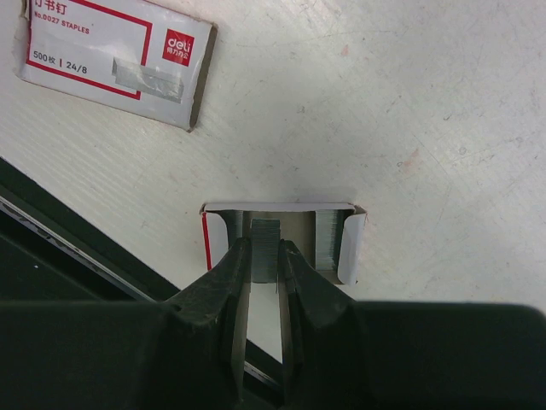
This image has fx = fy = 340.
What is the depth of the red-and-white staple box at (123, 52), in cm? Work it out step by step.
Actual size ≈ 6.2 cm
Edges: (29, 24), (205, 77)
Apparent size = √((205 - 29)² + (77 - 24)²) = 184 px
Depth = focal length × actual size / apparent size = 340 × 6.2 / 184 = 11.5 cm
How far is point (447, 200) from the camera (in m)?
0.152
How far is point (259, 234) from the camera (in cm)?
14.8
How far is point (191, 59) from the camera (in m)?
0.118
